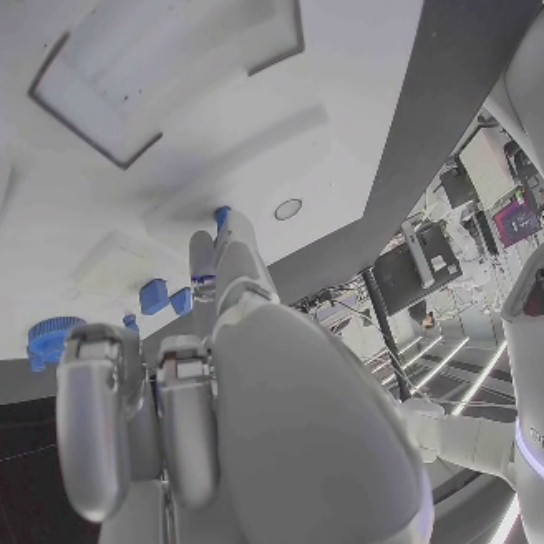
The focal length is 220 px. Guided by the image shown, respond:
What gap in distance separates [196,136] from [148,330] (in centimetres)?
27.5

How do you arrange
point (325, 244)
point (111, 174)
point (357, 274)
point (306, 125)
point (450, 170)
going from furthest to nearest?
1. point (450, 170)
2. point (357, 274)
3. point (325, 244)
4. point (306, 125)
5. point (111, 174)

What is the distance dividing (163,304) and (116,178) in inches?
4.05

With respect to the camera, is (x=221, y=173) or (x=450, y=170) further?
(x=450, y=170)

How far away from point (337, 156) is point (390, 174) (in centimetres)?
9.0

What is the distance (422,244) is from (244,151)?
4.678 feet

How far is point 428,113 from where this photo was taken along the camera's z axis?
130 mm

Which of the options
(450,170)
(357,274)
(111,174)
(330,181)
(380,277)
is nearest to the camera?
(111,174)

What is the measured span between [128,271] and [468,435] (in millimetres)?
577

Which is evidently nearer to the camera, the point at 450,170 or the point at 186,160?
the point at 186,160

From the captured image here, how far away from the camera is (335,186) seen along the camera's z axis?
6.86 inches

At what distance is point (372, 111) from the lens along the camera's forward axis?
0.12 m

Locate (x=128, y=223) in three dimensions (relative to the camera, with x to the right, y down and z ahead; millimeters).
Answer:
(-81, -24, 112)

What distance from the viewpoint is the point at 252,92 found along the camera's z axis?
0.271ft

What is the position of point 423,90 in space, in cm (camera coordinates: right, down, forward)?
(9.5, -9.9, 10.9)

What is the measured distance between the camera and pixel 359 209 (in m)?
0.24

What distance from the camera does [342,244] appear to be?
12.97 inches

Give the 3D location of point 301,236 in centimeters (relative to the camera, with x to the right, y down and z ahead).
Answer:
(3.0, -3.0, 23.4)

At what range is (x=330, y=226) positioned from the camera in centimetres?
24.4

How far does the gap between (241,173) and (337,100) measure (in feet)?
0.19

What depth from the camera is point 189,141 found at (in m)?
0.09

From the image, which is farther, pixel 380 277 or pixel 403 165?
pixel 380 277

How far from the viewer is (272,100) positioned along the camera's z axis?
0.294 ft
